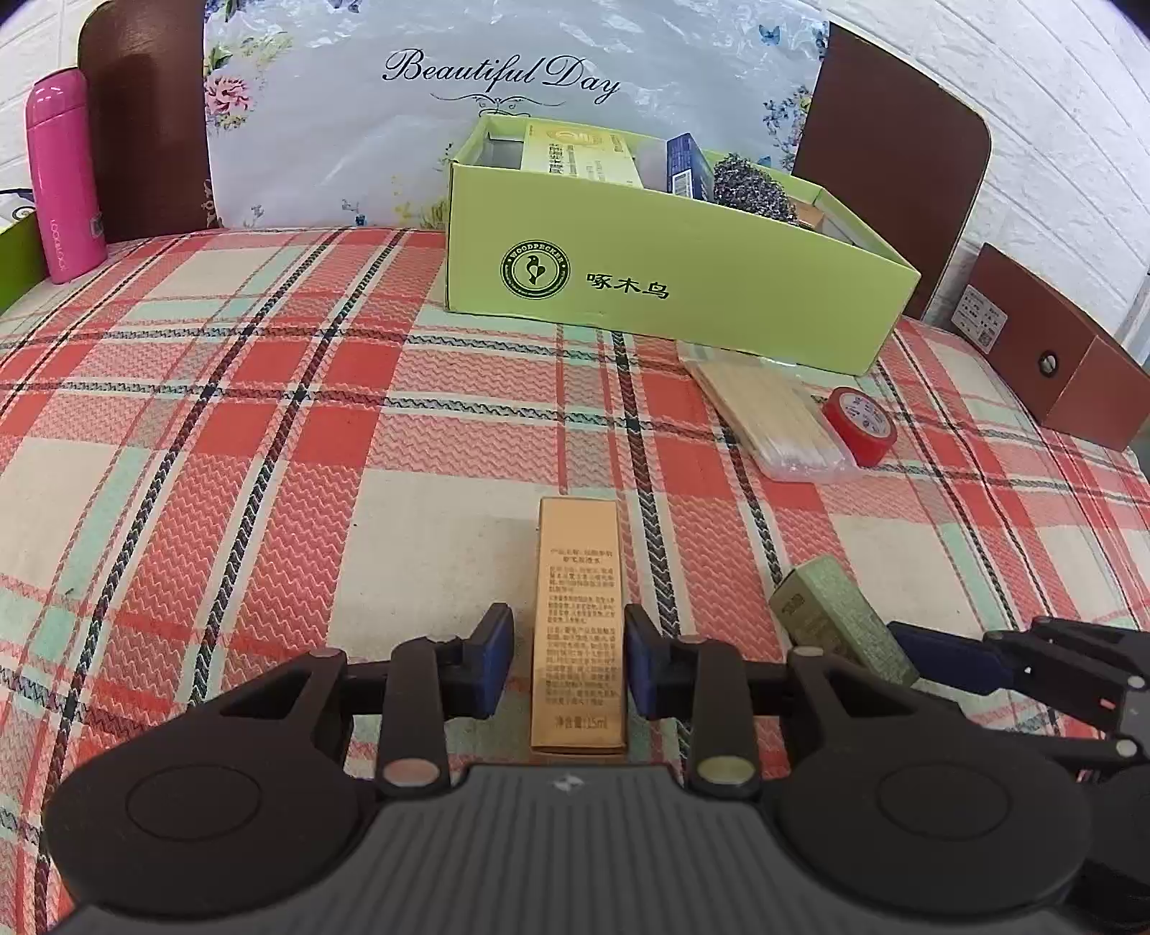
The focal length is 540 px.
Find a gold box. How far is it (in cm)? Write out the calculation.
Location: (579, 626)
Opposite edges: (535, 624), (623, 624)
Size in pixels = 623 - 535 = 88 px
Actual size ~ 2.3 cm
Distance = focal length * actual size / size in pixels = 540 * 2.3 / 88 = 14.1 cm
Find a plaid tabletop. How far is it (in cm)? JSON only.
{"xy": [252, 447], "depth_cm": 19.7}
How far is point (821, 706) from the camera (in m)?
0.071
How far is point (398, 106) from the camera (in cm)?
31.0
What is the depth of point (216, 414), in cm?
20.5
